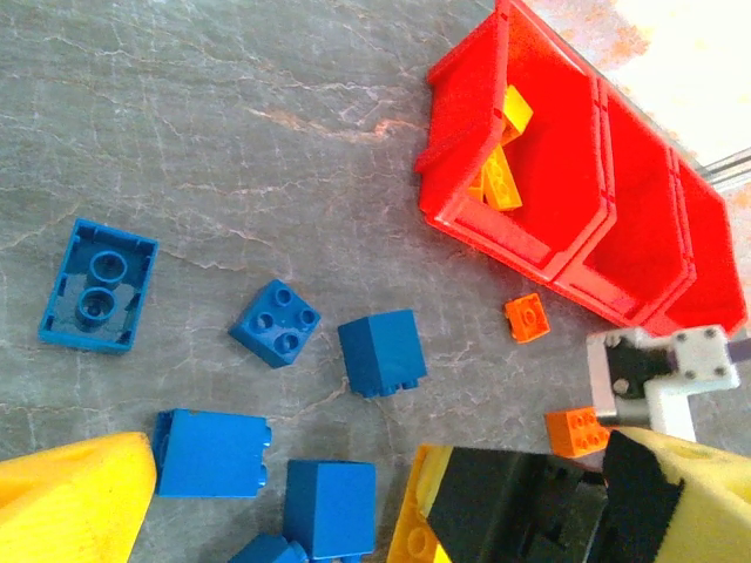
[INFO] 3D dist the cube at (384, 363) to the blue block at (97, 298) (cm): 13.5
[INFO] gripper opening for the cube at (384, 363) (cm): 4.3
